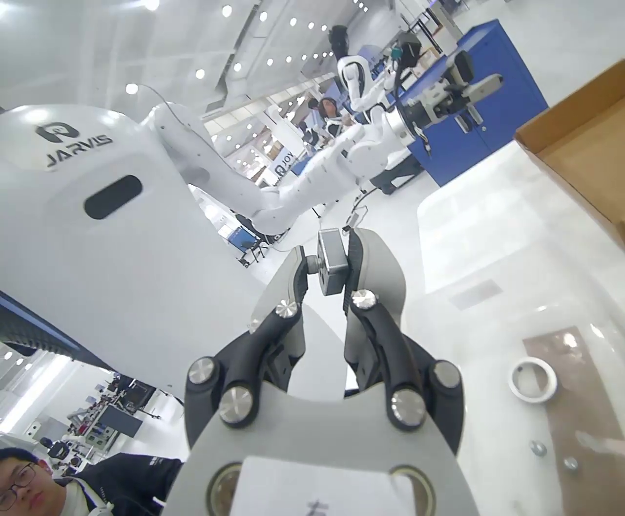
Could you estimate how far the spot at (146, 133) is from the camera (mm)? That's 317 millimeters.
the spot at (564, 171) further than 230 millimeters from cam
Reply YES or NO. YES
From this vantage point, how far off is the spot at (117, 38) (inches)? It's about 107.6 inches away.
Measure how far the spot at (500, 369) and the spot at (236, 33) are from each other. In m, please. approx 6.046 meters
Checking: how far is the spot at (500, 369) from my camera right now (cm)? 28.8 centimeters or so.
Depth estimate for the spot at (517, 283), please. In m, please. Estimated at 0.287 meters.
